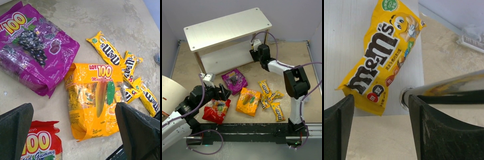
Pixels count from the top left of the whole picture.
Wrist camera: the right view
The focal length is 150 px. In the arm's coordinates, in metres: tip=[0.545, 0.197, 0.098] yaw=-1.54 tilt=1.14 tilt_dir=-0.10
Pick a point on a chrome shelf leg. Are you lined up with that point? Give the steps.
Chrome shelf leg: at (465, 81)
Going straight down, the gripper lands at: (381, 97)
Offset right in the picture ≈ 0.038 m
Offset up in the picture ≈ 0.003 m
Picture right, in the arm's axes = (cos(yaw), sin(yaw)) = (cos(-1.54), sin(-1.54)) = (0.031, -1.000)
Picture up, in the arm's axes = (-sin(yaw), cos(yaw)) = (1.000, 0.031)
Move = offset right × picture right + offset up × picture up = 0.038 × (0.031, -1.000) + 0.003 × (1.000, 0.031) = (0.004, -0.038) m
Target = tip + move = (0.545, 0.197) + (0.004, -0.038) = (0.549, 0.159) m
Length of the move = √(0.004² + (-0.038)²) = 0.038 m
Lined up (within 0.02 m)? 0.038 ≥ 0.02, so no
